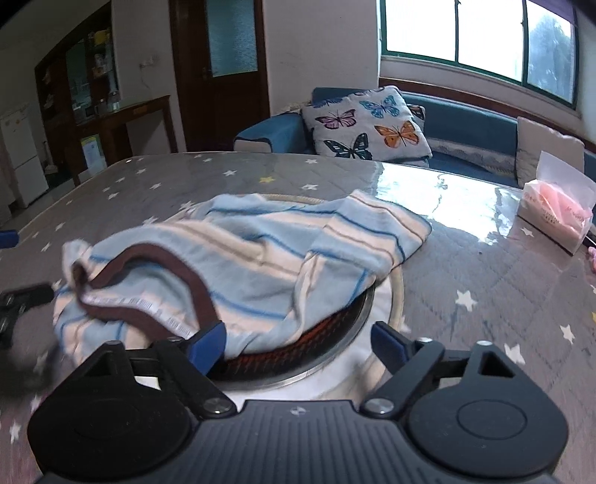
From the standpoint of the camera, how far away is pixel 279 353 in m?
0.189

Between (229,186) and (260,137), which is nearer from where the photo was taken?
(229,186)

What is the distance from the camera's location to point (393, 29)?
5.575 feet

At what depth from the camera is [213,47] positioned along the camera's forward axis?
6.244 ft

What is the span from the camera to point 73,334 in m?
0.161

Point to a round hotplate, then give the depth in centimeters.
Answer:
[354,357], 18.1 centimeters

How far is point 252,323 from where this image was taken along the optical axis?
0.205 m

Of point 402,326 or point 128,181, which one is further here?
point 128,181

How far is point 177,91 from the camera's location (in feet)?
6.391

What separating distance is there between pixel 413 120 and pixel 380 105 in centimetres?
20.0

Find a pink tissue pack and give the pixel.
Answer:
[555, 212]

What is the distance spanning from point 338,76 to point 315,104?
1.296 feet

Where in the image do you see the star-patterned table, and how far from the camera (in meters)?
(484,268), 0.245 meters

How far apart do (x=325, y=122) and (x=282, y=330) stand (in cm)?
142.4

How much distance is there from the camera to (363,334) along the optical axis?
196 millimetres

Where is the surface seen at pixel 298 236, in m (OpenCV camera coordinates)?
(0.001, -0.020, 0.241)

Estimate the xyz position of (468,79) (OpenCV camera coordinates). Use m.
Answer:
(1.431, -1.498, 1.618)

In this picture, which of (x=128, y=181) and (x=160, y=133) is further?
(x=160, y=133)

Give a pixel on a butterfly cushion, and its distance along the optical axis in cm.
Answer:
[365,126], 130.2 cm

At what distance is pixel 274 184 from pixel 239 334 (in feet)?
0.903

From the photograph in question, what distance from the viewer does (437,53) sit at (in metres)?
1.703
